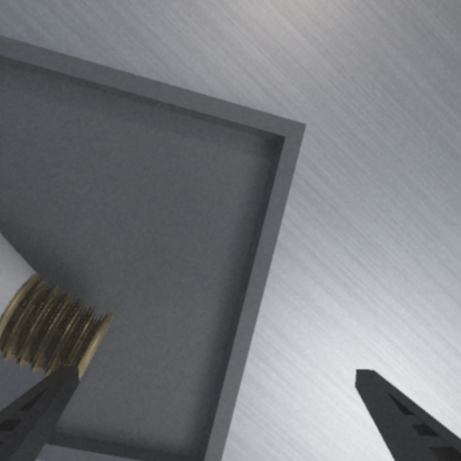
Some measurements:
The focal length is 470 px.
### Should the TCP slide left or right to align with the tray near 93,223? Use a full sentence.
To reach the tray, the hand has to go left.

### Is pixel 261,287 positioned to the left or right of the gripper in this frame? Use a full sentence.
Aligning the TCP with pixel 261,287 requires a shift to the right.

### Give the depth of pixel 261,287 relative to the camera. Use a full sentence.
In this image, the depth of pixel 261,287 is roughly 15.8 centimetres.

